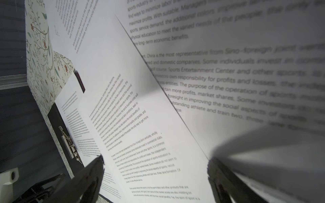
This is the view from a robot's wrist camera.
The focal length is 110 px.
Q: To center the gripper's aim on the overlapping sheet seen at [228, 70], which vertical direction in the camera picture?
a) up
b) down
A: a
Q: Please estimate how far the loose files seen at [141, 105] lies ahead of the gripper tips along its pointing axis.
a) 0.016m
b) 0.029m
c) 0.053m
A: c
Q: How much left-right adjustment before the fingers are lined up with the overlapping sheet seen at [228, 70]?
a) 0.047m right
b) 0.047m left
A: a
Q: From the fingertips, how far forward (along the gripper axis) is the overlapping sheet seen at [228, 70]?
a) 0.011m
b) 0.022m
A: a
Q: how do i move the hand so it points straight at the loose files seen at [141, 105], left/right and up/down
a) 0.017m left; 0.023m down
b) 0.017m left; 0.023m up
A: b
